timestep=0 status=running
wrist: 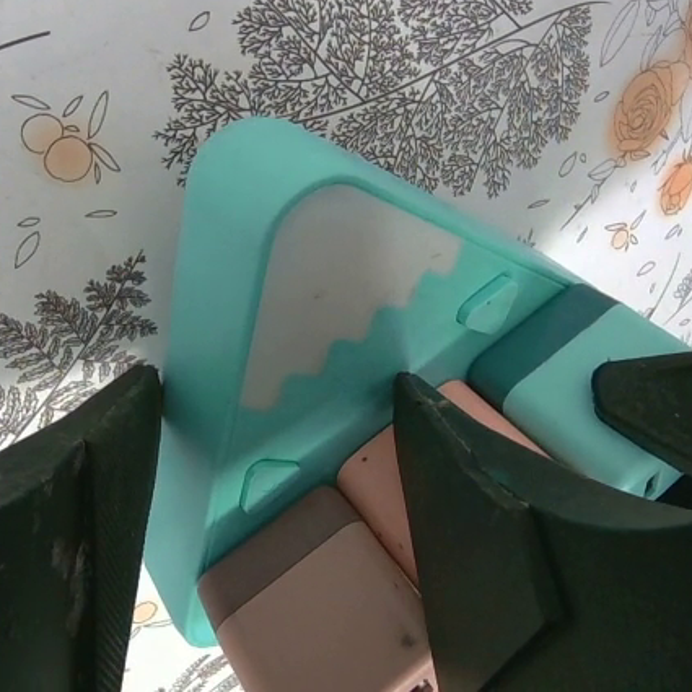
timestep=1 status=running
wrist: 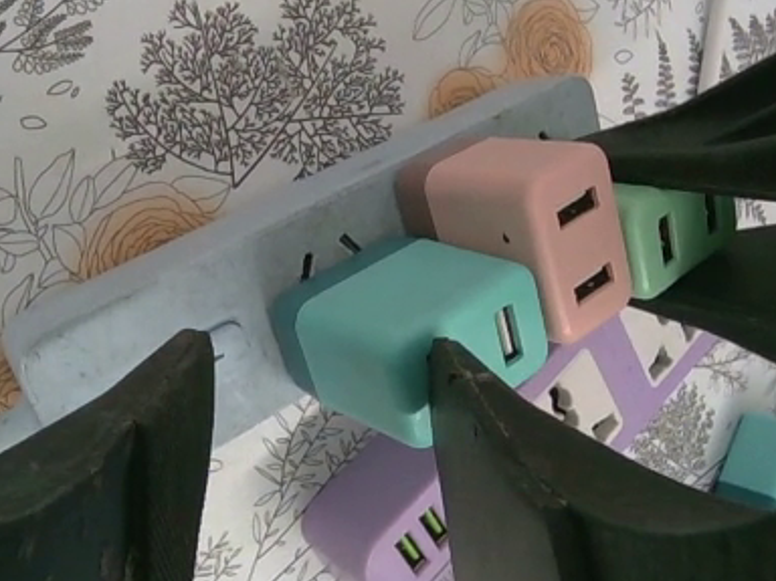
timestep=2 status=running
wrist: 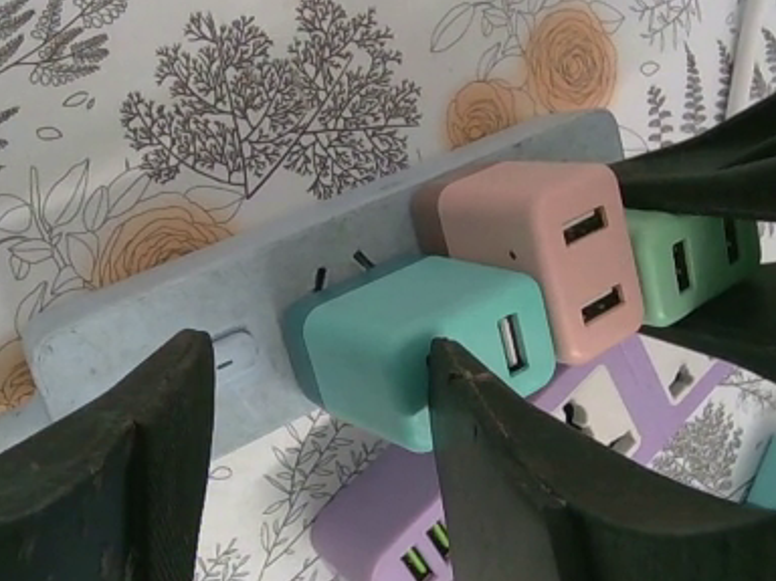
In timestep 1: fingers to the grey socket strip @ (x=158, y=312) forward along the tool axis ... 0.7 in
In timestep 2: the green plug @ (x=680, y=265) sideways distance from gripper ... Right 3.3 in
